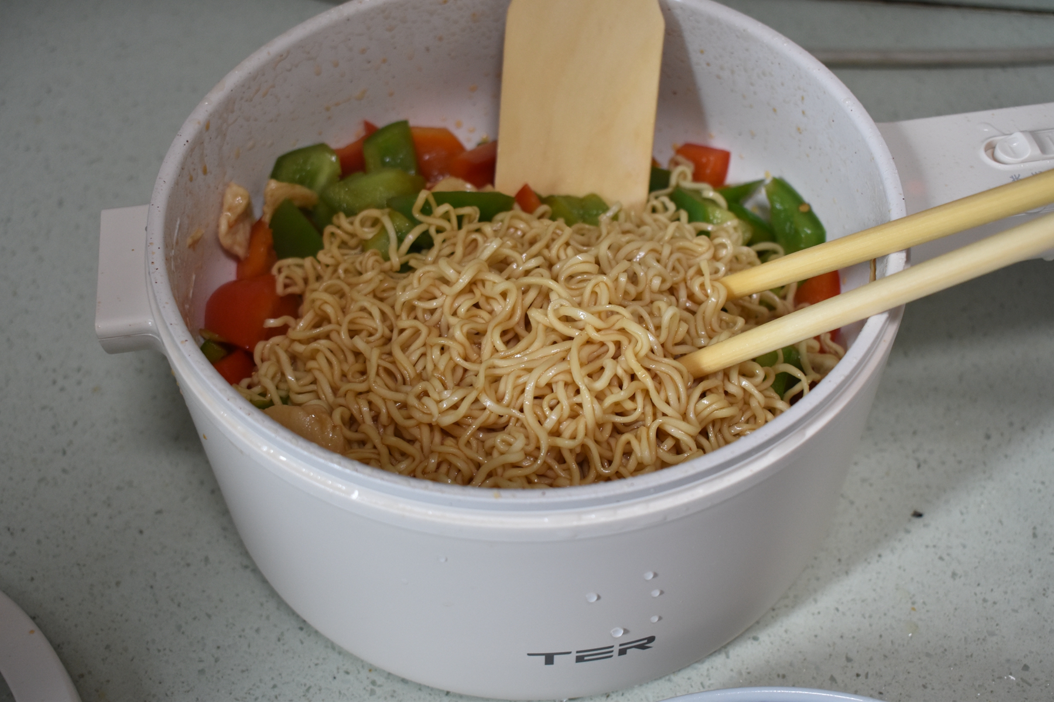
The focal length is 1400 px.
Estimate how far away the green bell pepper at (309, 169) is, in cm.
41.7
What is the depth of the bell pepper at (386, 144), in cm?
43.7
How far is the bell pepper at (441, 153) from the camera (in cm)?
44.5
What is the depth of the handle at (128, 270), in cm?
35.7
